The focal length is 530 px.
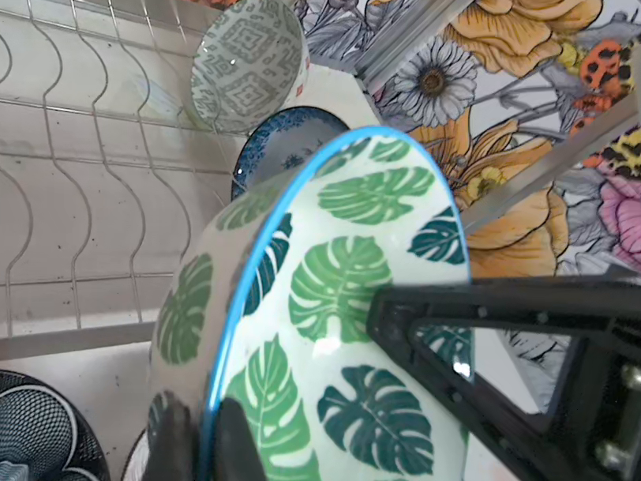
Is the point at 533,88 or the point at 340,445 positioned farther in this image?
the point at 533,88

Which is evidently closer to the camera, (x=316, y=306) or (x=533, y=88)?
(x=316, y=306)

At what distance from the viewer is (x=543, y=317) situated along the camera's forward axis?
0.570 ft

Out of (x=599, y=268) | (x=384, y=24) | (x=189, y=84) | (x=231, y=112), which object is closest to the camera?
(x=231, y=112)

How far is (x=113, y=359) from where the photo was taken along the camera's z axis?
0.336 m

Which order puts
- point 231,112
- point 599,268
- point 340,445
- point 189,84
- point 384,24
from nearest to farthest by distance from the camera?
point 340,445 → point 231,112 → point 189,84 → point 599,268 → point 384,24

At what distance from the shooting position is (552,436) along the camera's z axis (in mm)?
182

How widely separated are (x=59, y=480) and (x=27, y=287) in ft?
0.372

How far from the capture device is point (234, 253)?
103 millimetres

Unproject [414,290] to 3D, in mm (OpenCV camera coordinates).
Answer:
(28, 13, 188)

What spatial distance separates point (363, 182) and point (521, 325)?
59 mm

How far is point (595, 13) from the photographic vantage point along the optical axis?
67.3 centimetres

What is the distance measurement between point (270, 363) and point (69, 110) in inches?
11.99

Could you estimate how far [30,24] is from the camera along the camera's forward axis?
378 millimetres

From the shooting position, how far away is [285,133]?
0.427 meters

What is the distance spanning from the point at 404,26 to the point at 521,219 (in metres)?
0.295

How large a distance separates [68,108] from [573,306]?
0.366 metres

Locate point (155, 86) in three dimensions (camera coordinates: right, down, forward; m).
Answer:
(-0.158, -0.136, 0.474)

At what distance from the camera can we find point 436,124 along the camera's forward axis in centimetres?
80.9

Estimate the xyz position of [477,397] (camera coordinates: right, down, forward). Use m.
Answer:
(0.044, 0.041, 0.184)

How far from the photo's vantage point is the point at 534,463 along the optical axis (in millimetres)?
177

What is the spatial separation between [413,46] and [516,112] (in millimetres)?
174

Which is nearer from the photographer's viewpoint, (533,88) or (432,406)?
(432,406)
